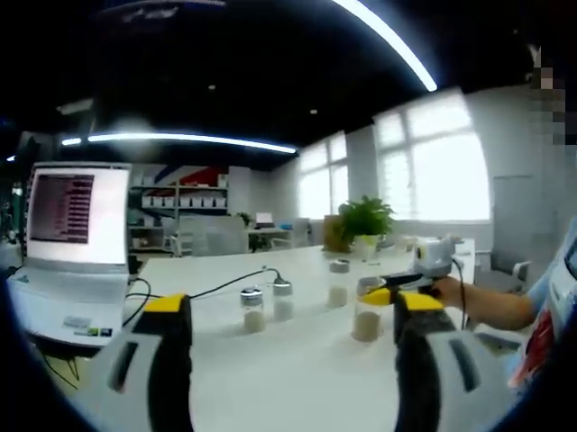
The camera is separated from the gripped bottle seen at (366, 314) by 0.3 m.
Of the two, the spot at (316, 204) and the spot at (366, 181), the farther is the spot at (316, 204).
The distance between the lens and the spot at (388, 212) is 1.0 m.
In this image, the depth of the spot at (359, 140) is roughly 3.0 m.
